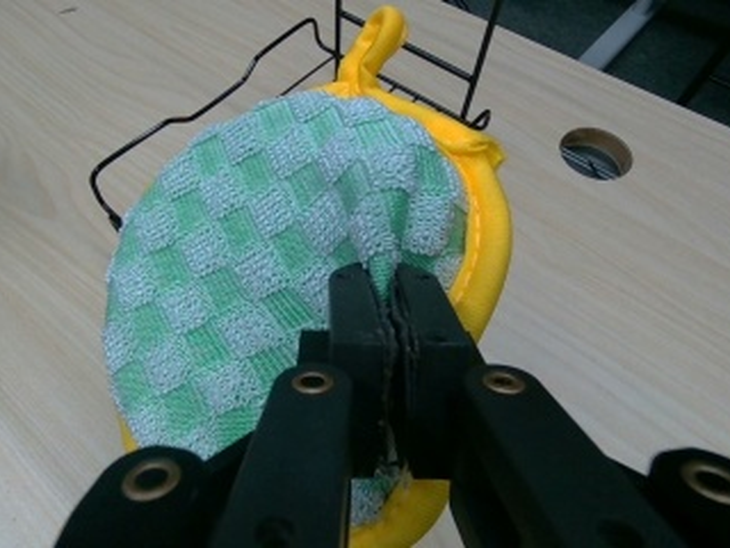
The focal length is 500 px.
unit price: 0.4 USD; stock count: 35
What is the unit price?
0.4 USD
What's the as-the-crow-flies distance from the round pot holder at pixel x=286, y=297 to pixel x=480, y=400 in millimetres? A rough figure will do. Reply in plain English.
It comes to 67 mm.
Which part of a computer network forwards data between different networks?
A router
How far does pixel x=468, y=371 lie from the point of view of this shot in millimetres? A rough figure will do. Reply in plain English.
I'd estimate 75 mm.
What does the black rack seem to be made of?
Metal wire
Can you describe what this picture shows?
A black gripper is pinching a round green and grey checkered cloth pad with yellow trim, in front of a black wire rack on a light wood-look table.
